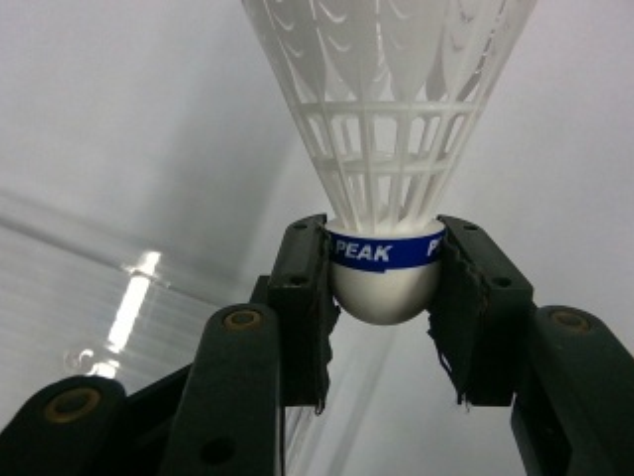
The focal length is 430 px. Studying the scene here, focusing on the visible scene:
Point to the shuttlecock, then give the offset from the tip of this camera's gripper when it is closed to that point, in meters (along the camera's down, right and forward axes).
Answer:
(387, 149), offset (-0.023, -0.003, -0.033)

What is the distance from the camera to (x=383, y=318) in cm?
9.3

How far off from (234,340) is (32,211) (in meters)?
0.241

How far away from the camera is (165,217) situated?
250mm

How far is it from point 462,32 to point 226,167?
0.197m

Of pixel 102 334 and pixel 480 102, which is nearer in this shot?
pixel 480 102

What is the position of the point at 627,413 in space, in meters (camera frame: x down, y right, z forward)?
(0.021, 0.037, 0.049)

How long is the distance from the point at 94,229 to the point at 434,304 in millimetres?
220

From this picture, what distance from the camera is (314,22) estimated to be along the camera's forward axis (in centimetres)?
6.9

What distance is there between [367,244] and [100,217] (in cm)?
21.2

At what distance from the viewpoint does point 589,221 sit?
0.243m

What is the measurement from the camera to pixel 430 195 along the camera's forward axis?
0.280 ft

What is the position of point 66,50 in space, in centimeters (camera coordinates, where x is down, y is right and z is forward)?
(-10.8, -14.4, 25.2)

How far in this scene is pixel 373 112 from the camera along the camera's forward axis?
0.074 m

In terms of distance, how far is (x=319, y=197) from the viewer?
248 millimetres

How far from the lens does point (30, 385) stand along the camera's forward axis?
253 mm

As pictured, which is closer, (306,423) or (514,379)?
(514,379)
